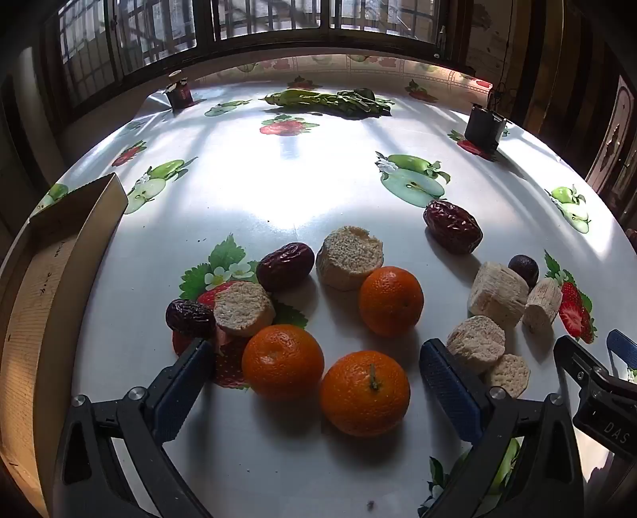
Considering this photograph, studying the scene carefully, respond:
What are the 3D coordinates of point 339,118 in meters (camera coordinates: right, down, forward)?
(0.030, -0.205, 0.289)

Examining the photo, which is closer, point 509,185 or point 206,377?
point 206,377

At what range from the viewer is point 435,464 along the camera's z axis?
0.247 feet

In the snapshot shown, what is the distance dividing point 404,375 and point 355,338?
38mm

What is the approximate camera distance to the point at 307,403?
0.097 metres

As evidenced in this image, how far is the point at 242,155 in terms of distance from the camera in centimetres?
22.4

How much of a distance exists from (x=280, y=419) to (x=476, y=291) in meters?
0.118

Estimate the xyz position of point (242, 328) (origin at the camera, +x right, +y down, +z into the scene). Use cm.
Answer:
(-3.3, 2.6, 10.2)

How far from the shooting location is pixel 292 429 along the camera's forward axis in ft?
0.294

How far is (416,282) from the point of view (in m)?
0.105

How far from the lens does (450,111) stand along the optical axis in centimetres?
37.7

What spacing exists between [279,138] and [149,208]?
0.159 metres

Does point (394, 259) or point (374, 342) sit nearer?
point (374, 342)

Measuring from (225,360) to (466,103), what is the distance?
0.671 meters

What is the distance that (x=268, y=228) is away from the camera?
0.523 feet

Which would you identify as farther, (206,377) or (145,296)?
(145,296)

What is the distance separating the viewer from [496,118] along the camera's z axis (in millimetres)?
232

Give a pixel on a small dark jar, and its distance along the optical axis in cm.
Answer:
[179, 91], 38.7 cm

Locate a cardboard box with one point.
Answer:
(60,255)

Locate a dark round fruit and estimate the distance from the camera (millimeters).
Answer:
(524,269), 118 millimeters
